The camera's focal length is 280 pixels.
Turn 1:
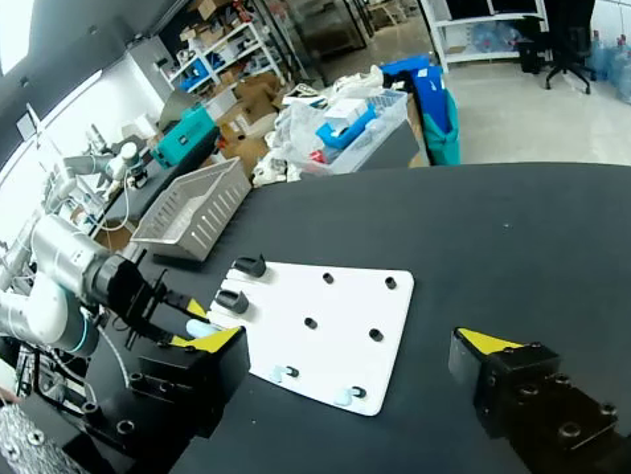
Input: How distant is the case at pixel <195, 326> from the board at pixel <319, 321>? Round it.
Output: ~7in
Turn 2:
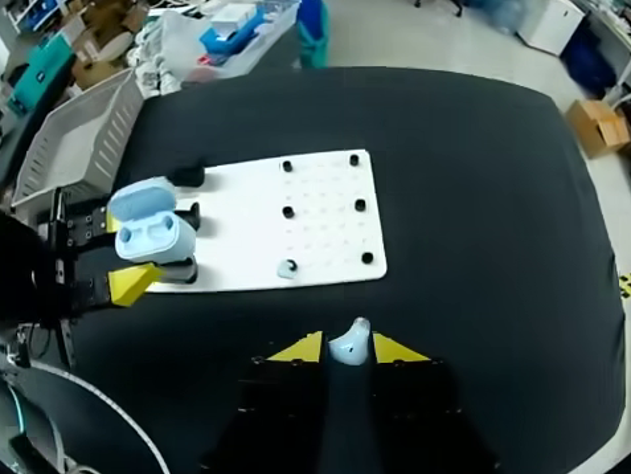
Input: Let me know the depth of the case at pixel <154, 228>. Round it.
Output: ~6in
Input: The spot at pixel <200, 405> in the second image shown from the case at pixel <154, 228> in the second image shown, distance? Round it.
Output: ~9in
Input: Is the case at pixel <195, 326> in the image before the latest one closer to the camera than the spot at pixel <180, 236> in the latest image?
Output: no
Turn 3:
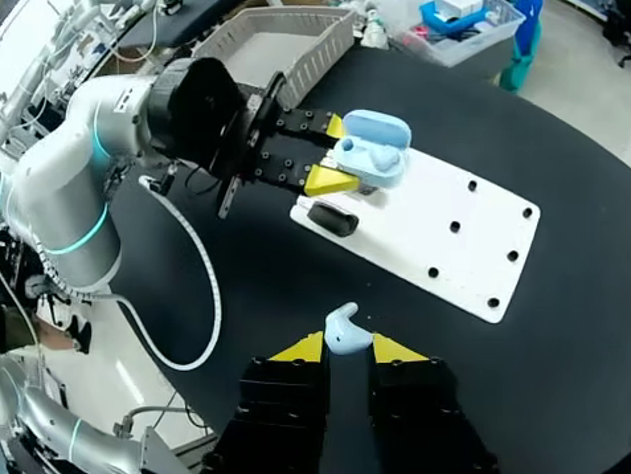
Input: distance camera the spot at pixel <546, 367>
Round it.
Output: ~9in
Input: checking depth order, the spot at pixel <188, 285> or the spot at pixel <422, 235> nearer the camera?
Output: the spot at pixel <422, 235>
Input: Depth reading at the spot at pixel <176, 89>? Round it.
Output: ~6in
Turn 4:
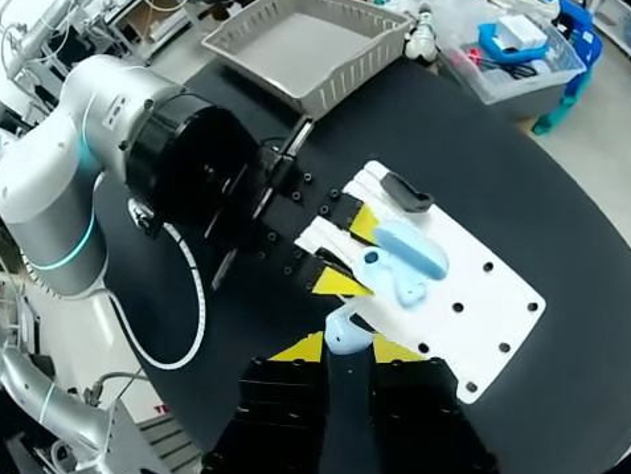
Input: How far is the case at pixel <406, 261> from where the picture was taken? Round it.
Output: ~6in
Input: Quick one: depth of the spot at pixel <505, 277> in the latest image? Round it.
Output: ~11in
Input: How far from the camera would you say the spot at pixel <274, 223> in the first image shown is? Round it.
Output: ~20in
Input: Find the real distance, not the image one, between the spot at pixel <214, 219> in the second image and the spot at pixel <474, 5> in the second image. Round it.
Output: ~118in
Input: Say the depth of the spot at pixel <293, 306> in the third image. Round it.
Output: ~14in
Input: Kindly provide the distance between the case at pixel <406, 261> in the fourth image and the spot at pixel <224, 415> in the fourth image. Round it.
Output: ~14in
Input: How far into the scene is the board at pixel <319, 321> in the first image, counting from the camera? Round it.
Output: ~12in
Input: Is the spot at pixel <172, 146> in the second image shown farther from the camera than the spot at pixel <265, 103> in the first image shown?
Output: no
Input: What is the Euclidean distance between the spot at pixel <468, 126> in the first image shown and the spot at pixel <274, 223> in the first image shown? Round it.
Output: ~68in
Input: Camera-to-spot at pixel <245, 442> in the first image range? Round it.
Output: ~10in
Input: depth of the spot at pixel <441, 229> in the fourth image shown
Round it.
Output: ~12in
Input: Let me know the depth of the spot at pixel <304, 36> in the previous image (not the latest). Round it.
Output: ~20in
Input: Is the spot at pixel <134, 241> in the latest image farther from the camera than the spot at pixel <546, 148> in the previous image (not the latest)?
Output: yes
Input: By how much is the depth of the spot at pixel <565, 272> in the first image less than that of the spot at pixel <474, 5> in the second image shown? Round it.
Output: 57in
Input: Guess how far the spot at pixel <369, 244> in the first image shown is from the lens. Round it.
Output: ~14in
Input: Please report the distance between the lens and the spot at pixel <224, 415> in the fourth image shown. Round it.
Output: ~13in
